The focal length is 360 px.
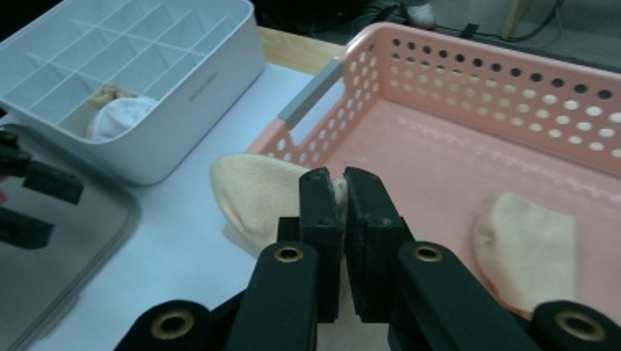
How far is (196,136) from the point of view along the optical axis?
387mm

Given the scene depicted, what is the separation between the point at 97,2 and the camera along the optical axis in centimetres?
52.4

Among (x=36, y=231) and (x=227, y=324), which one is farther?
(x=36, y=231)

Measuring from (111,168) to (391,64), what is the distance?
0.978ft

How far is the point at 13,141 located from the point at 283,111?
0.686ft

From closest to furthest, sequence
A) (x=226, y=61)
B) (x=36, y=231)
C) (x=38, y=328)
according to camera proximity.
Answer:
(x=36, y=231) → (x=38, y=328) → (x=226, y=61)

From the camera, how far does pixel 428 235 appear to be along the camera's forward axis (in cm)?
28.7

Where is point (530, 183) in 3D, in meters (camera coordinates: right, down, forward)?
(0.185, 0.007, 0.298)

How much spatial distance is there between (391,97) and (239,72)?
173 mm

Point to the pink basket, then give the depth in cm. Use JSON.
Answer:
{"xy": [487, 53], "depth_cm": 28.7}

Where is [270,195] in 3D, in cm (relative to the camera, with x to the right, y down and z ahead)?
(-1.6, 0.8, 14.1)

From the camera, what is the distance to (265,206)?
0.450 ft

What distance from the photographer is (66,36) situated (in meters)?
0.50

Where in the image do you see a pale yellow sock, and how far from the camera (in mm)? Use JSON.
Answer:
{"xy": [259, 198], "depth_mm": 140}

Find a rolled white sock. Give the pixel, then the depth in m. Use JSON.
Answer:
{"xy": [120, 116], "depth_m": 0.325}

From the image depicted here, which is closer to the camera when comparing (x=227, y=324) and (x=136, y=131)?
(x=227, y=324)

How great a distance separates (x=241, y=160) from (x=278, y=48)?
40.3 centimetres

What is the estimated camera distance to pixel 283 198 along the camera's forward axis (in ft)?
0.45

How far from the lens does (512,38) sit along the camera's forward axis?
1.40 metres

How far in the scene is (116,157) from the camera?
32.5 cm
